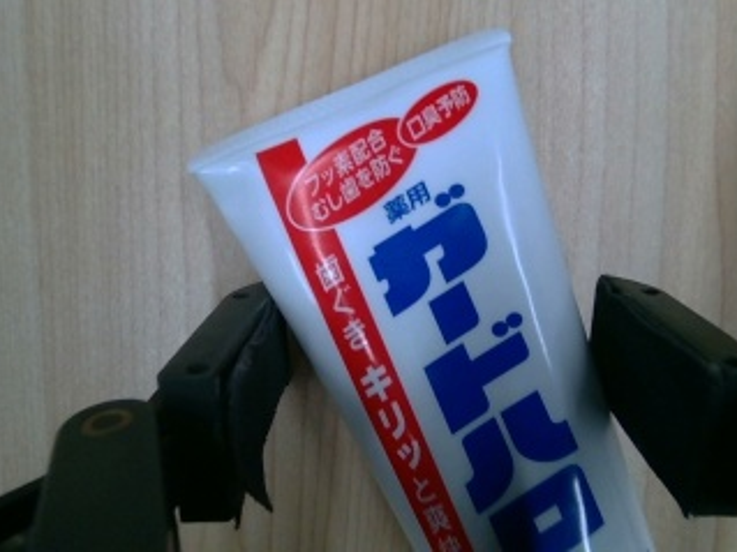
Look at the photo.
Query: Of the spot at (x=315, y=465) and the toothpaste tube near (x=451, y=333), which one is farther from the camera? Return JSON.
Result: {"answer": "spot at (x=315, y=465)"}
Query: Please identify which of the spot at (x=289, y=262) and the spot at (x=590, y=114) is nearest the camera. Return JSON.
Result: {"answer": "spot at (x=289, y=262)"}
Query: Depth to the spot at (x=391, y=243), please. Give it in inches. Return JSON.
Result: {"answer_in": 2.8}
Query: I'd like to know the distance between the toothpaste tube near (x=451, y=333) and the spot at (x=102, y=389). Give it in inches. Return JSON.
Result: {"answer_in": 3.0}
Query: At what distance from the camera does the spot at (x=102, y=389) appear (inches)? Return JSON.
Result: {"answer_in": 4.2}
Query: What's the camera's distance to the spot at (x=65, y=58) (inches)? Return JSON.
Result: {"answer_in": 3.8}
